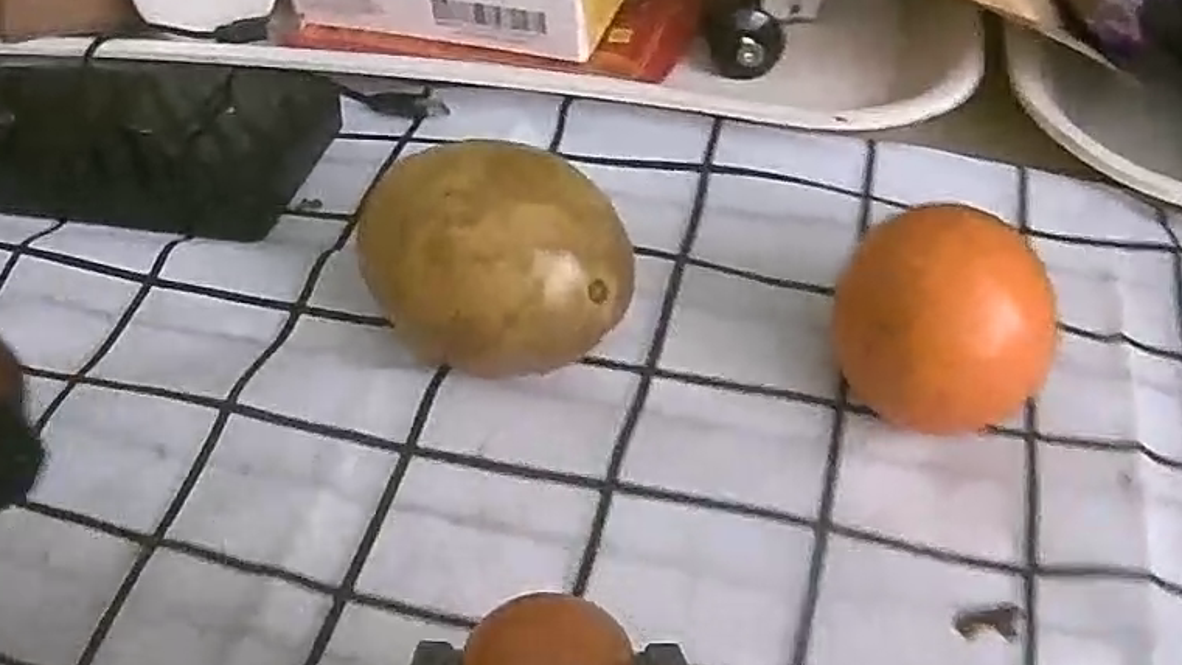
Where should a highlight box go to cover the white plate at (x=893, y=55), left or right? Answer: right
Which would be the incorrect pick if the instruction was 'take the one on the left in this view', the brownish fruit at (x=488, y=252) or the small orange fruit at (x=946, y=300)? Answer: the small orange fruit
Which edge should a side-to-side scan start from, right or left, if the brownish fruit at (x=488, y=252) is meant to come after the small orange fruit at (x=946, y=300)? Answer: right
